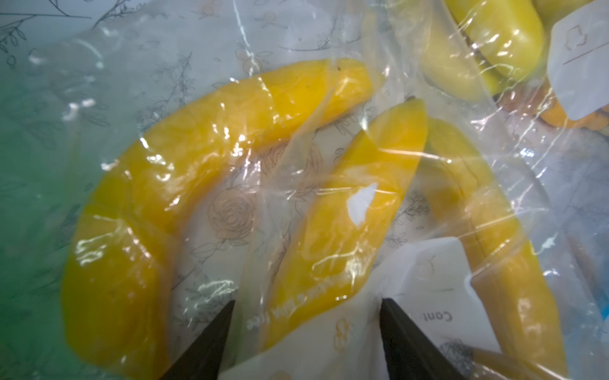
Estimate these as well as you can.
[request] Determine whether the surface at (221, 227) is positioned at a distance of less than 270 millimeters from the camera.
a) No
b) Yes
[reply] b)
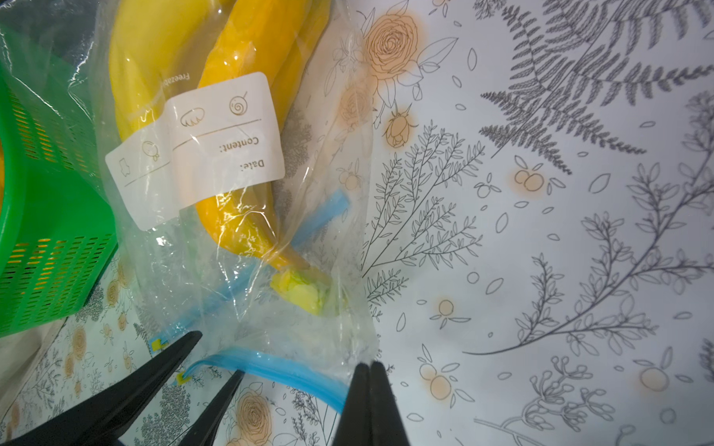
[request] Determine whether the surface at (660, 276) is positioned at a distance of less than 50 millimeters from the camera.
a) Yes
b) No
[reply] b)
